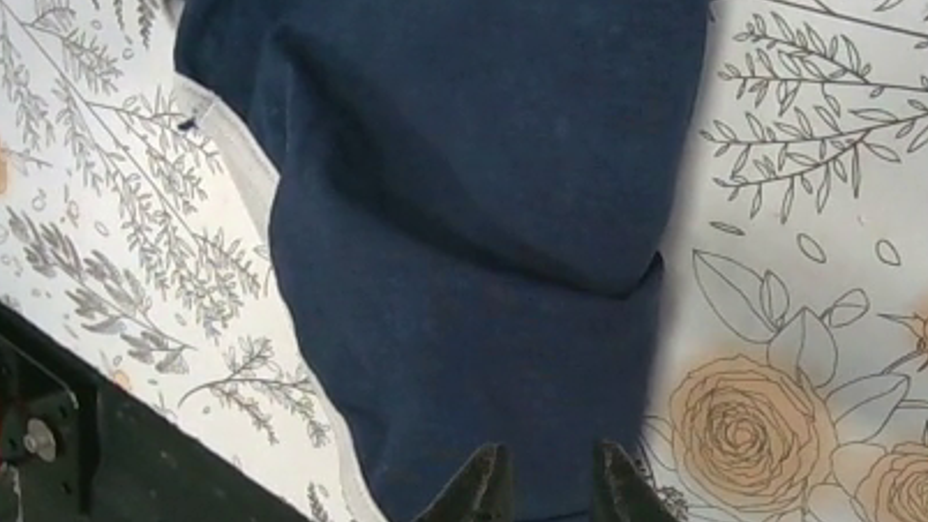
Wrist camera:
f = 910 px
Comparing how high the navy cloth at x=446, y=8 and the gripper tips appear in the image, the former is higher.
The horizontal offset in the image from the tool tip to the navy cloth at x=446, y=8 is 0.024m left.
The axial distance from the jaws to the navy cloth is 0.110m.
